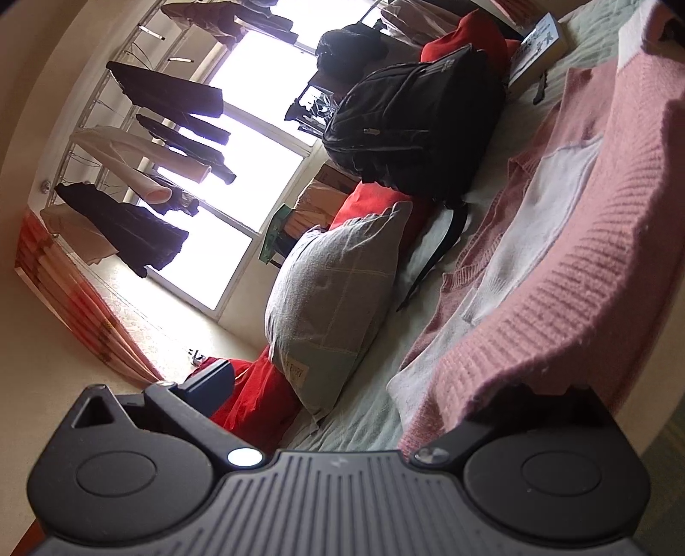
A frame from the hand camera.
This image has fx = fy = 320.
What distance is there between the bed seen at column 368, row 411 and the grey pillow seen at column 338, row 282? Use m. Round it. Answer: 0.26
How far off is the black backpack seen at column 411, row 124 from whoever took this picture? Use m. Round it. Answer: 0.47
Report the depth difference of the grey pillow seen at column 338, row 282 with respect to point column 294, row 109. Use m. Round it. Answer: -1.01
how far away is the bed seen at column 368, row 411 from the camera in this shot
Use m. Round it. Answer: 0.41
